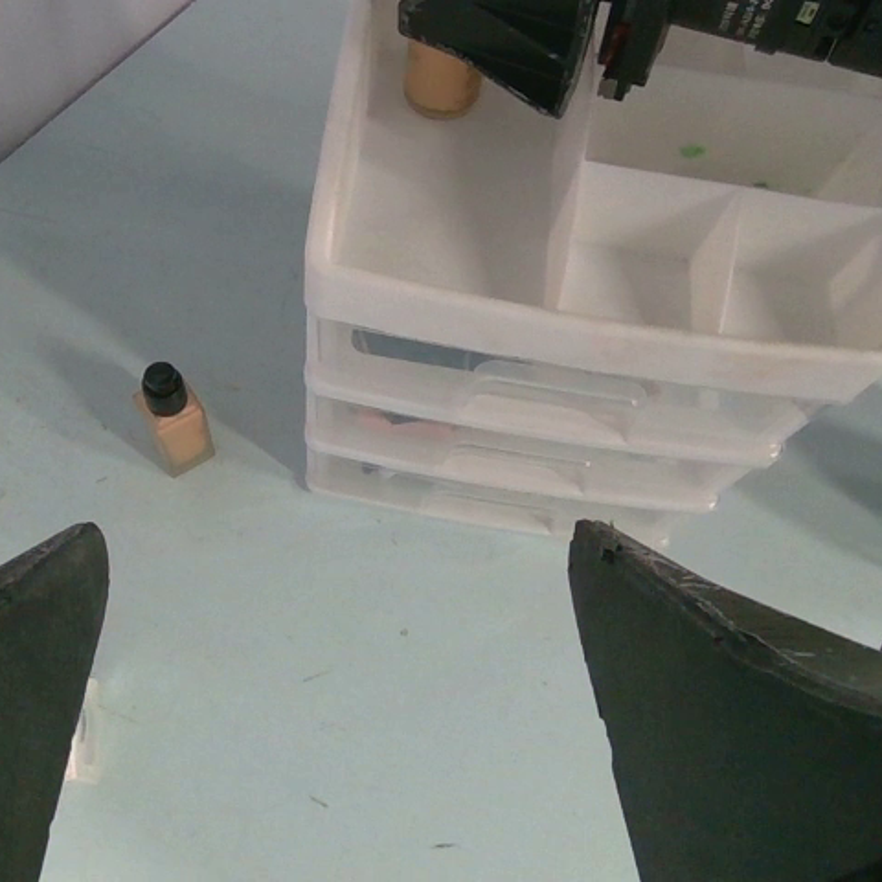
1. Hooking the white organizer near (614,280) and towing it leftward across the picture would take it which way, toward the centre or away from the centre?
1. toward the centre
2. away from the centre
1
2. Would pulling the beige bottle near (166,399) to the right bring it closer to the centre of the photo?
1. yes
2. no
1
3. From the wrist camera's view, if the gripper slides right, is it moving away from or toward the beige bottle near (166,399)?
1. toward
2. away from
2
